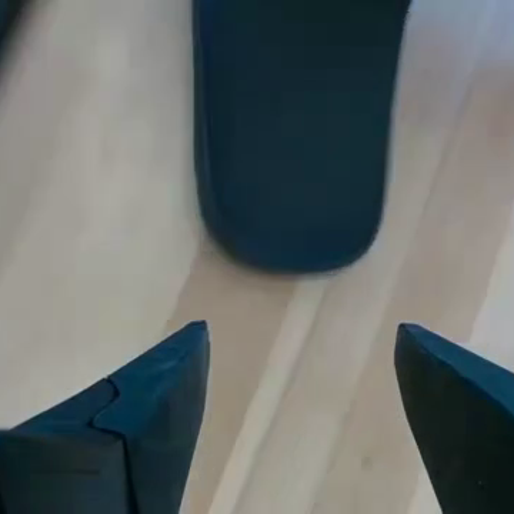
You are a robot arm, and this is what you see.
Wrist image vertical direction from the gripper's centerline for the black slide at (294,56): Up.
